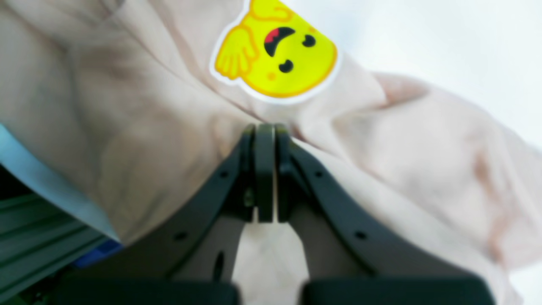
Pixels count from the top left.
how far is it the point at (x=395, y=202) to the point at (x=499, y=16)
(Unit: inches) 5.2 inches
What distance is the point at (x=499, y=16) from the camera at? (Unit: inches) 5.5 inches
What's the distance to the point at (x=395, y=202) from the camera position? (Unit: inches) 5.4 inches
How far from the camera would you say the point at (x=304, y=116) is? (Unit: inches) 5.2 inches
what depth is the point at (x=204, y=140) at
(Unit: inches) 5.3 inches
